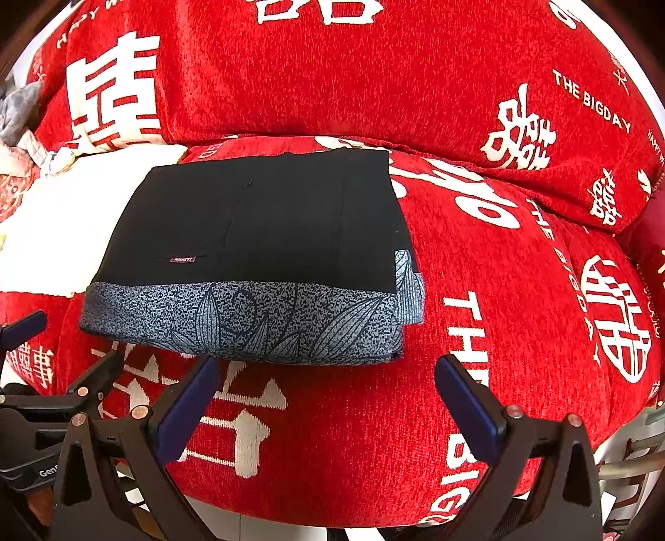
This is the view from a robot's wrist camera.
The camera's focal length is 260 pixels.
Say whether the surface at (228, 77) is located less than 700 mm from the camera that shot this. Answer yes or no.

Yes.

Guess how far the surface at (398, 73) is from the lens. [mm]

It's 270 mm away.

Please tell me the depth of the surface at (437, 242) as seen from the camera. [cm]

It's about 25.3 cm away.

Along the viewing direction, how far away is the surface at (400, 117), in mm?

Estimated at 328 mm.

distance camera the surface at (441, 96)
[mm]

The surface at (441, 96) sits about 285 mm away.

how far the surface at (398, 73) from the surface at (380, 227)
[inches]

Best guess: 11.5 in.

